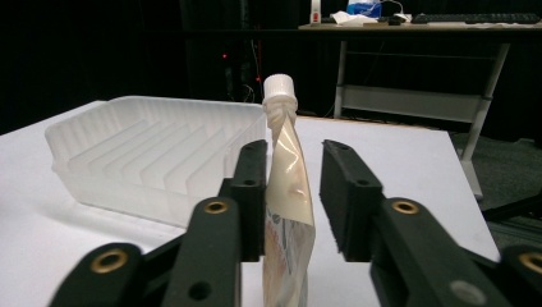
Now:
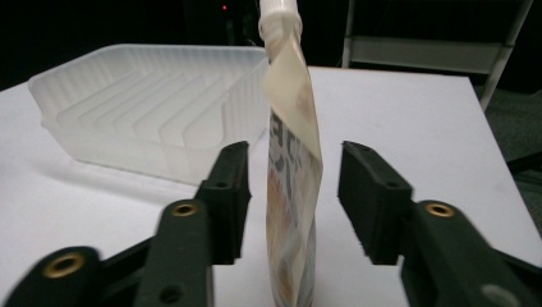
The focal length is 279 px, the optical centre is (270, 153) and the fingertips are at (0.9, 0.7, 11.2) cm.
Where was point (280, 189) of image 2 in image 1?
[276, 239]
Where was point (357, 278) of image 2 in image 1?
out of view
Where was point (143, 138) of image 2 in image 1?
[149, 185]
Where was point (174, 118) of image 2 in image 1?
[178, 167]
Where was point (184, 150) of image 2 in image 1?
[186, 197]
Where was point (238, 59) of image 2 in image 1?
[238, 113]
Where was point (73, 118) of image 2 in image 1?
[83, 164]
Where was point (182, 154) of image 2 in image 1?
[184, 201]
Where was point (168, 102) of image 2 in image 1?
[172, 152]
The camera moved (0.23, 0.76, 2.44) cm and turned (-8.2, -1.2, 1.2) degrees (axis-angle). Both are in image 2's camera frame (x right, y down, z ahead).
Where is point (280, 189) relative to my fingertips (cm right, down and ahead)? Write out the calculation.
In image 1: (276, 239)
Lens distortion: small, but there's too little parallax to triangulate reliably
Estimated depth ≈ 9.8 cm
Right of the camera = (x − centre x) × depth / focal length = (280 − 270) × 9.8 / 279 = 0.4 cm
Down from the camera = (y − centre y) × depth / focal length = (189 − 153) × 9.8 / 279 = 1.3 cm
From the fingertips = (right, down, depth) − fingertips = (0.4, 1.3, 9.8) − (0.9, 0.7, 11.2) = (-0.5, 0.6, -1.4) cm
Is that point where the fingertips would close? yes
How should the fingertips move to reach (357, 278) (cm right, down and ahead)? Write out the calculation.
In image 1: out of view, so can't triangulate
Estimated depth ≈ 18.7 cm
Right of the camera = (x − centre x) × depth / focal length = (357 − 270) × 18.7 / 279 = 5.8 cm
Down from the camera = (y − centre y) × depth / focal length = (278 − 153) × 18.7 / 279 = 8.4 cm
From the fingertips = (right, down, depth) − fingertips = (5.8, 8.4, 18.7) − (0.9, 0.7, 11.2) = (4.9, 7.7, 7.5) cm
Is that point where the fingertips would close? no
